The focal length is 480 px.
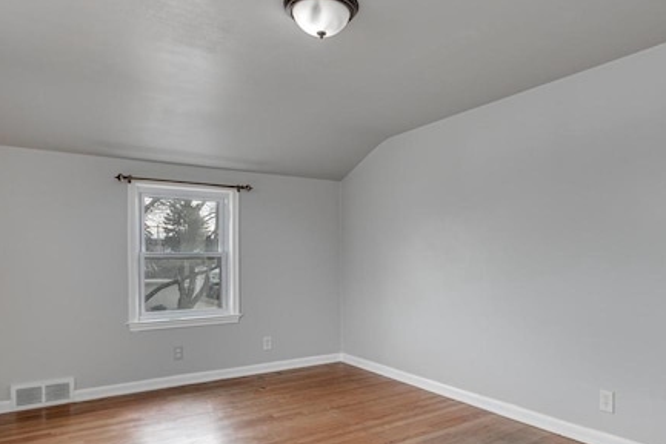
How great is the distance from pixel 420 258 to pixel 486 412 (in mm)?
1466

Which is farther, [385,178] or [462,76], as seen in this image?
[385,178]

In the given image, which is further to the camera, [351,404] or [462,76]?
[351,404]

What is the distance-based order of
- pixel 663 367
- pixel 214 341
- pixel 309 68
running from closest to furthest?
pixel 663 367, pixel 309 68, pixel 214 341

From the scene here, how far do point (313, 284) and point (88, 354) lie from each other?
7.25ft

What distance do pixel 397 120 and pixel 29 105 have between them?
269cm

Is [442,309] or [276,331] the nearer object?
[442,309]

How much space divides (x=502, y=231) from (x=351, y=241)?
2.10 metres

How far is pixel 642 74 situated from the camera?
8.99 ft

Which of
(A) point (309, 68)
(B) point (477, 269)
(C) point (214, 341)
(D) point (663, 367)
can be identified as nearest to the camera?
(D) point (663, 367)

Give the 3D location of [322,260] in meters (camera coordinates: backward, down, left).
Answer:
(-5.42, 0.44, 0.10)

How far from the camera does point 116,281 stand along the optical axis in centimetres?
440

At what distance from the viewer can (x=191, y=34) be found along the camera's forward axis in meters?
2.69

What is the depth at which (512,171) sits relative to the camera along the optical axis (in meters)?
3.52

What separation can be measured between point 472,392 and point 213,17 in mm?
3169

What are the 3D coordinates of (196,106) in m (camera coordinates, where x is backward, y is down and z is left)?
(-3.73, -0.83, 0.99)

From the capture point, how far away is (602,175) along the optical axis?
2921mm

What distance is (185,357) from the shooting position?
182 inches

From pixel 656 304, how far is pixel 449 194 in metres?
1.86

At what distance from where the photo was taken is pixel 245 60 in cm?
302

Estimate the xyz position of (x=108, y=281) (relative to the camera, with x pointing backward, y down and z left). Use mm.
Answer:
(-4369, 540, 1939)

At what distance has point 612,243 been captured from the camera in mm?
2825

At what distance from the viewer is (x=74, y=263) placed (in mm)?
4268
